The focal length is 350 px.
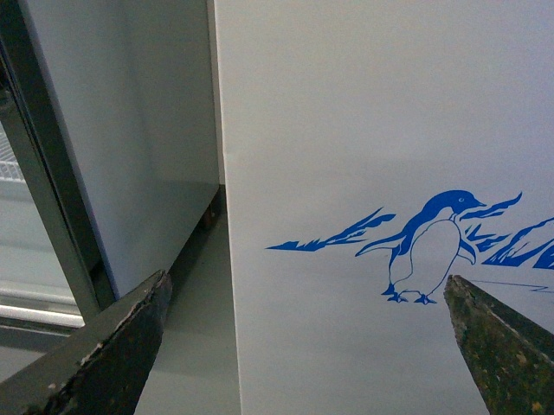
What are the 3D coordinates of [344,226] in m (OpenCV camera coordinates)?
(0.055, 0.012, 0.279)

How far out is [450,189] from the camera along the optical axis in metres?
0.251

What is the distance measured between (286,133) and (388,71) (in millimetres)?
74

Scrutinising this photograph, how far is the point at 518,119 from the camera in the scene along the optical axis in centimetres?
22.1

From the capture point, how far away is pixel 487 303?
0.083 meters

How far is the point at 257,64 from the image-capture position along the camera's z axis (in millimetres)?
215

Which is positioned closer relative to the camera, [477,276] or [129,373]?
[129,373]

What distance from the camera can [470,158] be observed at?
237mm

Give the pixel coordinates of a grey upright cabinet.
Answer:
(131, 130)

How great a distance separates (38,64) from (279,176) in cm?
29.0

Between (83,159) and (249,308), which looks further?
(83,159)

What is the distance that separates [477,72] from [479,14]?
3.1cm

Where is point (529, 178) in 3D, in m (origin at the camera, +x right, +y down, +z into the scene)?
(0.178, -0.024, 0.241)

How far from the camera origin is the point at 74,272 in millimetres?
459

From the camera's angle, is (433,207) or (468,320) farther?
(433,207)

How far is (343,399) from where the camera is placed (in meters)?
0.405

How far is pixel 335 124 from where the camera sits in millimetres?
231

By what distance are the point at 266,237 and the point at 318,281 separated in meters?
0.066
